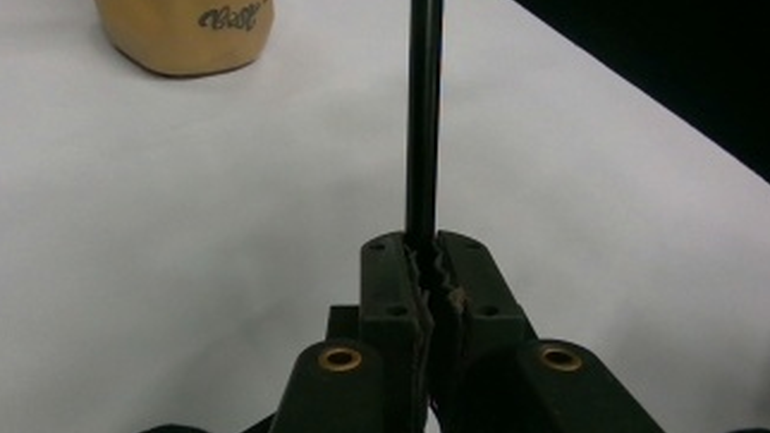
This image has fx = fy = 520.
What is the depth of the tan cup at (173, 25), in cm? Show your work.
Real span ≈ 7.8 cm
Edges: (104, 25), (271, 25)
Span in the image = 271 - 104 = 167 px
Depth = focal length * real span / span in the image = 520 * 7.8 / 167 = 24.3 cm
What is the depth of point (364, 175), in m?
0.254
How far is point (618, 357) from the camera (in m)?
0.238
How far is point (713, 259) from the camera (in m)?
0.328
